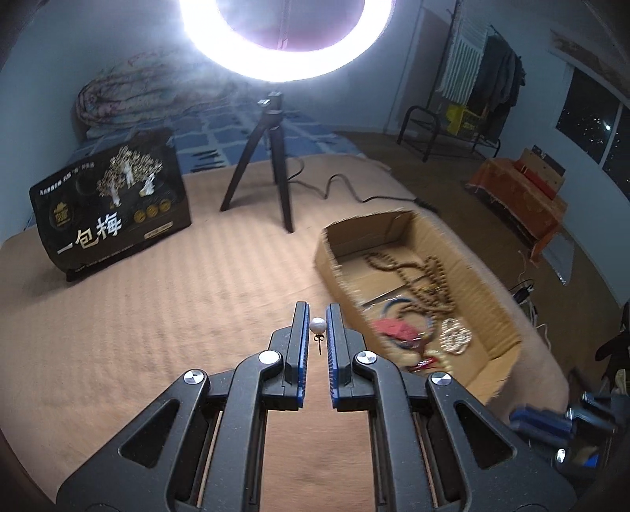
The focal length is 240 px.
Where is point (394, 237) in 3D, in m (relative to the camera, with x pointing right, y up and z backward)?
(0.125, 0.017, -0.371)

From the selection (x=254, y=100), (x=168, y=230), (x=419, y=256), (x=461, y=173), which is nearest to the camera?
(x=168, y=230)

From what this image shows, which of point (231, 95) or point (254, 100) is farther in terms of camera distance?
point (254, 100)

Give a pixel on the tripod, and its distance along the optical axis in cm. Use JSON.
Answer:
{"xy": [276, 158], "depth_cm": 32.5}

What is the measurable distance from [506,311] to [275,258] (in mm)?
319

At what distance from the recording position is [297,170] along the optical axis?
505mm

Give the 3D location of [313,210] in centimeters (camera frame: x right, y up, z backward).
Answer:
(-0.3, 6.6, -41.6)

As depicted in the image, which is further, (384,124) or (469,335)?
(384,124)

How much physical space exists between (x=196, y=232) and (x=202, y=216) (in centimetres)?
3.8

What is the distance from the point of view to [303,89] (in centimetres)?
144.8

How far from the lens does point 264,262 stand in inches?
12.47

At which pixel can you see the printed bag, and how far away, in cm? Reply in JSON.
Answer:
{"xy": [114, 205], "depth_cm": 23.5}

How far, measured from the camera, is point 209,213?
0.368 meters

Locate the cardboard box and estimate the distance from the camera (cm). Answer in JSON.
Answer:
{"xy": [398, 232], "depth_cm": 36.6}

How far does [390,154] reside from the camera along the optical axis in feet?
5.272

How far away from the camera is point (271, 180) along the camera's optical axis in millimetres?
463

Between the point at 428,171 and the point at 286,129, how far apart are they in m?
1.213

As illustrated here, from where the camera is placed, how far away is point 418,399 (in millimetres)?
62

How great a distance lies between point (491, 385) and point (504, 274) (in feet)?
3.347

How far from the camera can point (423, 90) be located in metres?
1.785

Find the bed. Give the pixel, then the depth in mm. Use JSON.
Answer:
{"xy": [158, 299], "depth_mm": 245}
